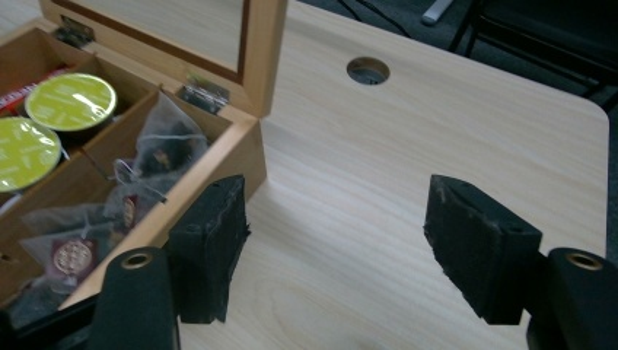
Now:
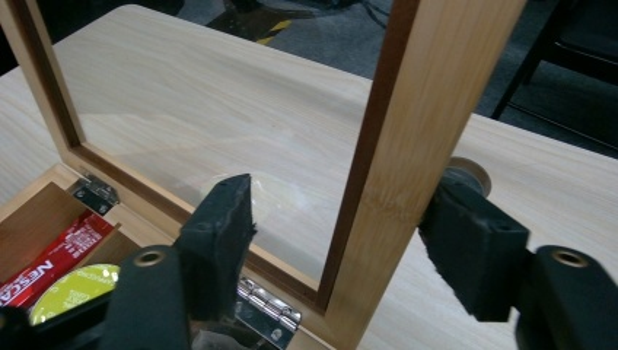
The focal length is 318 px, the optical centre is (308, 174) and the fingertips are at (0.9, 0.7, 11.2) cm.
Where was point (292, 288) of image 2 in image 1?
[223, 73]
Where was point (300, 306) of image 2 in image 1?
[228, 85]
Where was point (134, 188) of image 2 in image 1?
[108, 24]
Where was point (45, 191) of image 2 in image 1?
[32, 34]
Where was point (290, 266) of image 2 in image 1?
[221, 59]
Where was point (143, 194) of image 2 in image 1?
[116, 27]
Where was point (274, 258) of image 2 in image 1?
[212, 59]
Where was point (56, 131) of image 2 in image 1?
out of view
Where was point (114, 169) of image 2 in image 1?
[90, 13]
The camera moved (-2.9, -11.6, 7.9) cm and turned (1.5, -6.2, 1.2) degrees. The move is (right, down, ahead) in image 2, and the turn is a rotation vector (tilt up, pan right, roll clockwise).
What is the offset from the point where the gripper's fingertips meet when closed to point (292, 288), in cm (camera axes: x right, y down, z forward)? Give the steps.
Same point in image 1: (223, 73)
Lens distortion: small
Corrected for the turn = (223, 73) rotated by (-1.5, 6.2, -1.2) degrees = (258, 86)
Parallax in y = 86 - 288 = -202 px
Pixels from centre = 86 - 174 = -88 px
Depth = (focal length × move down - pixels from centre × move ahead) / parallax = (318 × (-11.6) - (-88) × 7.9) / (-202) = (-3688.8 - (-695.2)) / (-202) = -2993.6 / (-202) = 14.8 cm
Right of the camera = (x - centre x) × depth / focal length = (292 - 308) × 14.8 / 318 = -0.7 cm
Down from the camera = (y - centre y) × depth / focal length = (288 - 174) × 14.8 / 318 = 5.3 cm
From the fingertips = (right, down, depth) - fingertips = (-0.7, 5.3, 14.8) - (0.9, 0.7, 11.2) = (-1.6, 4.6, 3.6) cm
Between the fingers? no
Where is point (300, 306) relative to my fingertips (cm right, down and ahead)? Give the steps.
Same point in image 1: (228, 85)
Lens distortion: small
Corrected for the turn = (228, 85) rotated by (-1.5, 6.2, -1.2) degrees = (262, 97)
Parallax in y = 97 - 306 = -209 px
Pixels from centre = 97 - 174 = -77 px
Depth = (focal length × move down - pixels from centre × move ahead) / parallax = (318 × (-11.6) - (-77) × 7.9) / (-209) = (-3688.8 - (-608.3)) / (-209) = -3080.5 / (-209) = 14.7 cm
Right of the camera = (x - centre x) × depth / focal length = (300 - 308) × 14.7 / 318 = -0.4 cm
Down from the camera = (y - centre y) × depth / focal length = (306 - 174) × 14.7 / 318 = 6.1 cm
From the fingertips = (right, down, depth) - fingertips = (-0.4, 6.1, 14.7) - (0.9, 0.7, 11.2) = (-1.3, 5.4, 3.5) cm
Between the fingers? no
